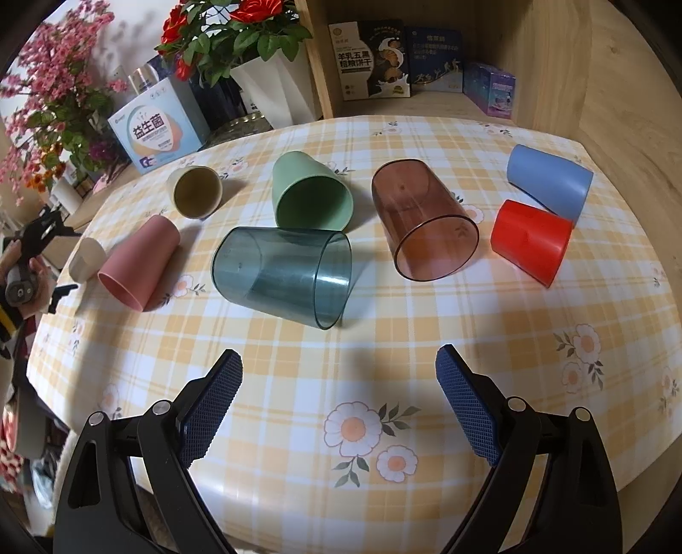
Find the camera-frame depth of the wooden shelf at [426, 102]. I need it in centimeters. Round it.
50

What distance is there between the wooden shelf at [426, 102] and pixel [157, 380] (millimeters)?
718

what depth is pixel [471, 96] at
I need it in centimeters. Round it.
49

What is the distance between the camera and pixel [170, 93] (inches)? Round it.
16

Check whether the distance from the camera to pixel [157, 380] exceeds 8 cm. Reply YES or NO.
YES

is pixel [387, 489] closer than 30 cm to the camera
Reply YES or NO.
YES

